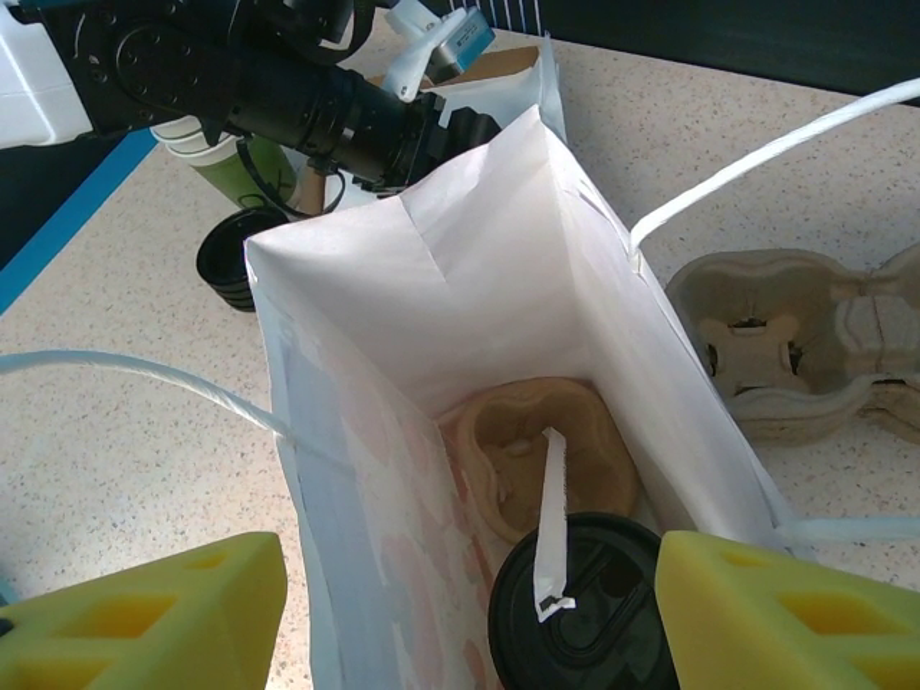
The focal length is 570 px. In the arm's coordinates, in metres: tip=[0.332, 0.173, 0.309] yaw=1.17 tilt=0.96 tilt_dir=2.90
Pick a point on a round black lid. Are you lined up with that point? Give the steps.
Round black lid: at (601, 646)
Spot straight below the gripper: (539, 598)
Gap right in the picture: about 0.016 m
Gap up in the picture: about -0.014 m
Picture right, in the arm's axes = (cos(yaw), sin(yaw)) = (cos(1.17), sin(1.17)) = (0.390, 0.921)
Picture up, in the arm's axes = (-sin(yaw), cos(yaw)) = (-0.921, 0.390)
Move = gap right * picture right + gap up * picture up = 0.016 * (0.390, 0.921) + (-0.014) * (-0.921, 0.390) = (0.019, 0.009) m
Goal = tip + move = (0.332, 0.173) + (0.019, 0.009) = (0.351, 0.182) m
Distance to move = sqrt(0.019^2 + 0.009^2) = 0.021 m
Lined up (within 0.02 m)? 0.021 >= 0.02, so no
